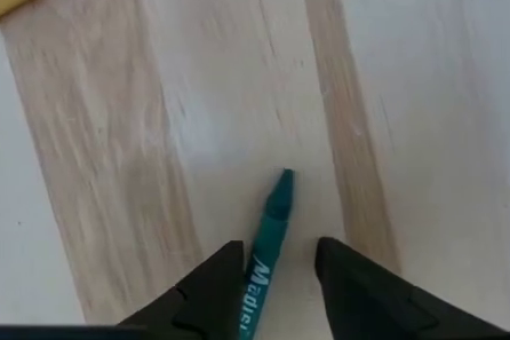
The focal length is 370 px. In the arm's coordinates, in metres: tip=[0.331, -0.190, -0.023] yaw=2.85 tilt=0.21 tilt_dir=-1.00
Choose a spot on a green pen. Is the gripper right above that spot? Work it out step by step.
Green pen: pixel (275, 219)
Going straight down, the gripper lands at: (285, 258)
Offset right in the image ≈ -0.002 m
Offset up in the image ≈ 0.017 m
Image right, in the arm's axes = (cos(yaw), sin(yaw)) = (cos(2.85), sin(2.85)) = (-0.958, 0.287)
Image up, in the arm's axes = (-sin(yaw), cos(yaw)) = (-0.287, -0.958)
Move = offset right * image right + offset up * image up = -0.002 * (-0.958, 0.287) + 0.017 * (-0.287, -0.958) = (-0.003, -0.017) m
Goal = tip + move = (0.331, -0.190) + (-0.003, -0.017) = (0.328, -0.207) m
Length of the move = sqrt((-0.003)^2 + (-0.017)^2) = 0.017 m
Lined up (within 0.02 m)? 0.017 < 0.02, so yes
